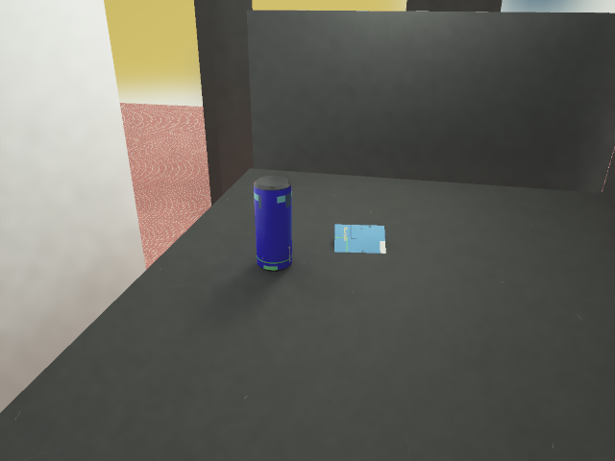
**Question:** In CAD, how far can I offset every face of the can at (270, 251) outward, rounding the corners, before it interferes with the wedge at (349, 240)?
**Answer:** 0.076 m

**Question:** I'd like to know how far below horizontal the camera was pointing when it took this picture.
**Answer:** 25°

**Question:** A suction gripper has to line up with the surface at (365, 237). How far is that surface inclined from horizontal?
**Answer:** 30°

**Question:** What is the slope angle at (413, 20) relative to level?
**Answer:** 90°

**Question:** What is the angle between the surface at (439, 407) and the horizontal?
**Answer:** 0°

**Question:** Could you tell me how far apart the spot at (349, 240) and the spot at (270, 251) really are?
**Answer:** 0.151 m

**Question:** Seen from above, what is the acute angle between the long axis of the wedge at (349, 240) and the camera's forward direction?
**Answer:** 87°

